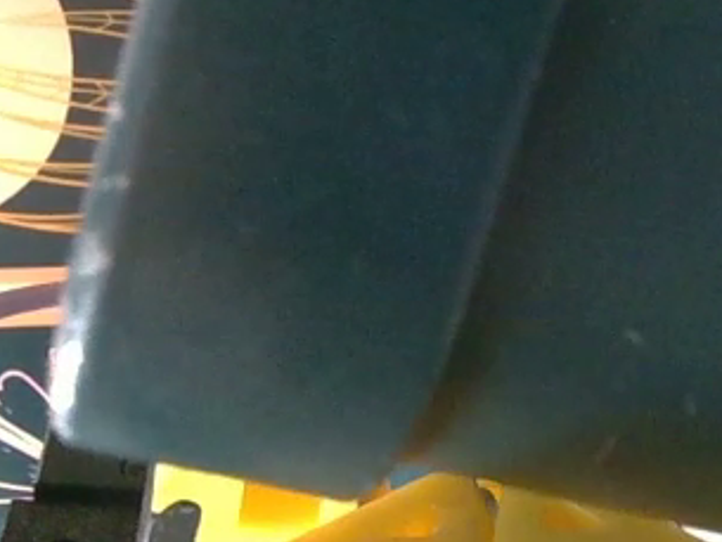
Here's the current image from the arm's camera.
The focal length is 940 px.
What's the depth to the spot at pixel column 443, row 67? about 4.7 centimeters
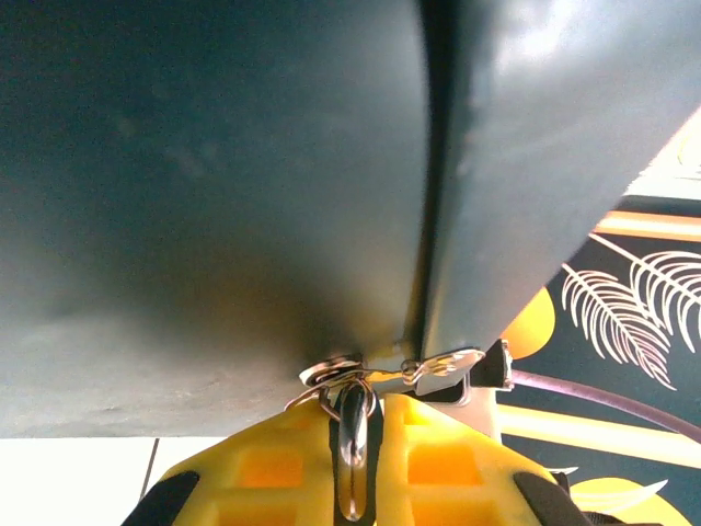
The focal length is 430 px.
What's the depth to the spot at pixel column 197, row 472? about 6.3 centimeters
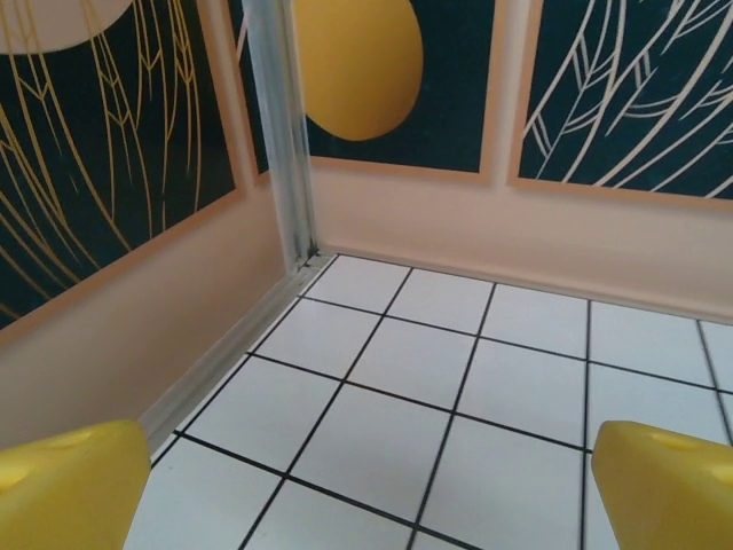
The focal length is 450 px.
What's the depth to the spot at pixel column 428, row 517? about 29.9 centimeters
